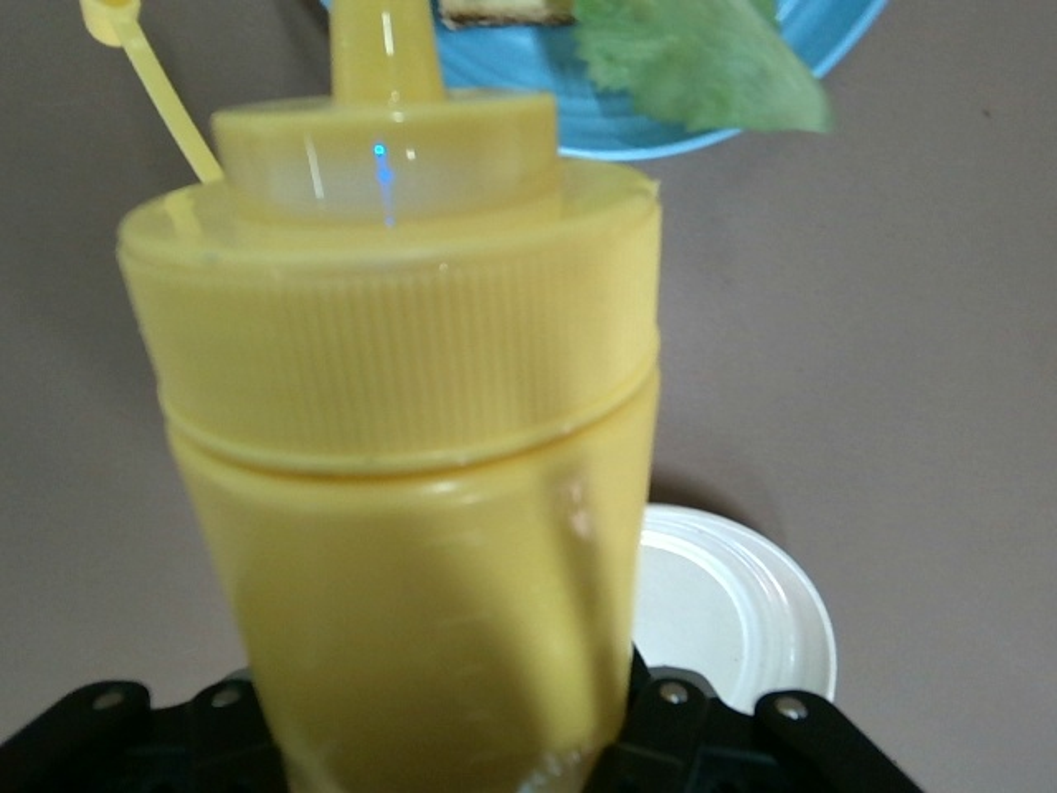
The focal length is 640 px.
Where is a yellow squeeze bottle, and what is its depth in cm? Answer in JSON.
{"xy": [398, 318], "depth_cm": 6.9}
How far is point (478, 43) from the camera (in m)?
0.193
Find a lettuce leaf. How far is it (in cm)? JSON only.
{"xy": [702, 65], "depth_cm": 18.3}
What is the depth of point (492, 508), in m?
0.078
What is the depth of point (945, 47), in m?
0.223
